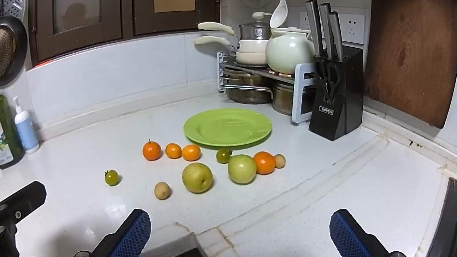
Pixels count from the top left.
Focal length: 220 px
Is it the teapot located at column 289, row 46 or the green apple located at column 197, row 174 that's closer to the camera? green apple
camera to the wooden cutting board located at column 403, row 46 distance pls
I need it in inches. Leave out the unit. 15.4
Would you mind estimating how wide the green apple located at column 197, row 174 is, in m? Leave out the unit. 0.048
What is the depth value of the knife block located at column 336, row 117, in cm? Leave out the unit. 47.8
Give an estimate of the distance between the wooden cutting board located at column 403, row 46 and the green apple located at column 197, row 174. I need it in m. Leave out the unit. 0.559
